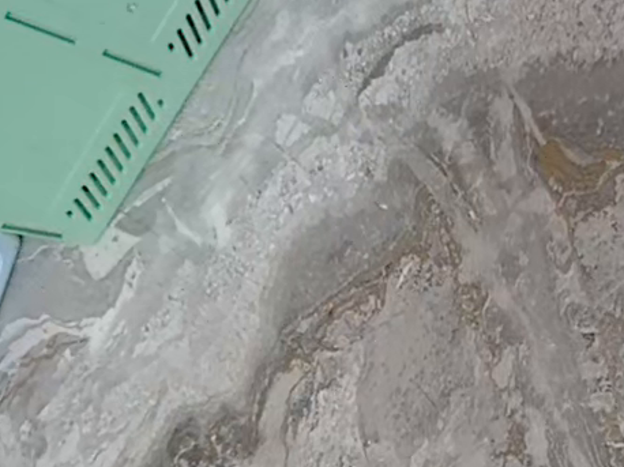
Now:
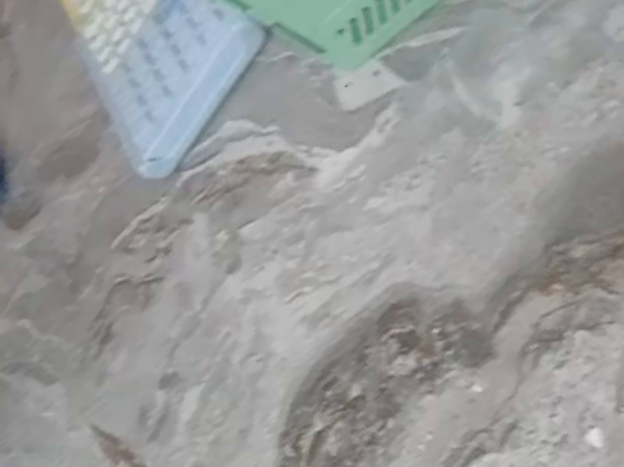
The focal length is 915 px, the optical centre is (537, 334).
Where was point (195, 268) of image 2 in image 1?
[9, 465]
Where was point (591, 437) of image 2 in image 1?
out of view
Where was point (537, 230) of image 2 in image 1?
[269, 321]
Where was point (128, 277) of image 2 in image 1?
out of view
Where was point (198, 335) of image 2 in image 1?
out of view
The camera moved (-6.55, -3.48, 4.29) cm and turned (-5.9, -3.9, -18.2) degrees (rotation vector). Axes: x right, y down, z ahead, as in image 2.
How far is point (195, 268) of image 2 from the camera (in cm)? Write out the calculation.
In image 1: (9, 465)
Lens distortion: small, but non-square pixels can throw off triangulation
Depth by eye ≈ 39.0 cm
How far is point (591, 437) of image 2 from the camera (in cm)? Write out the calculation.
In image 1: out of view, so can't triangulate
Depth by eye ≈ 28.0 cm
